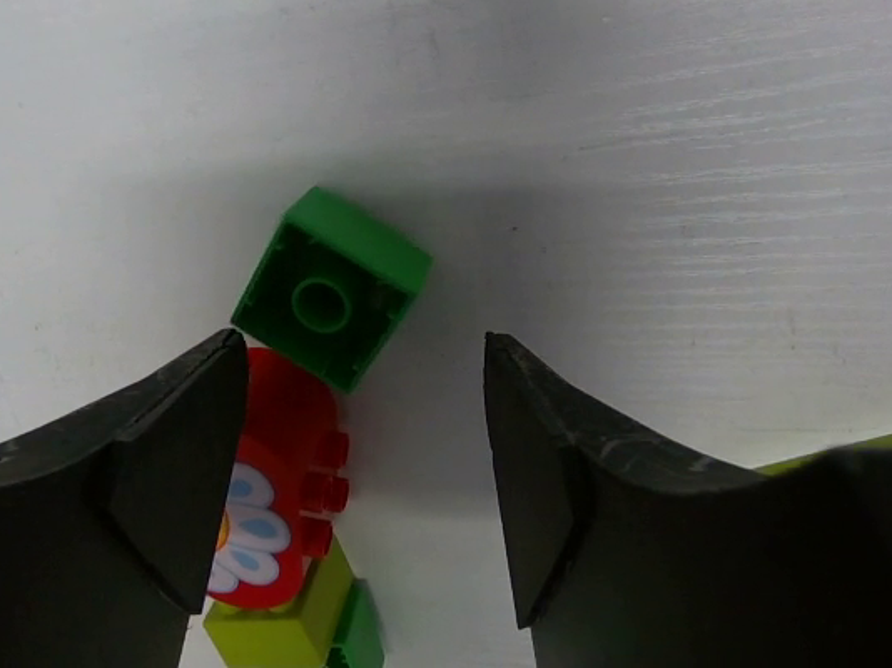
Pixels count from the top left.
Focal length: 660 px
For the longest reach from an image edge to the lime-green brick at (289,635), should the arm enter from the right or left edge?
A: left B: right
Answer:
B
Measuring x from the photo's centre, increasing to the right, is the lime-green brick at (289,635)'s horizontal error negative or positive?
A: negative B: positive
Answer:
A
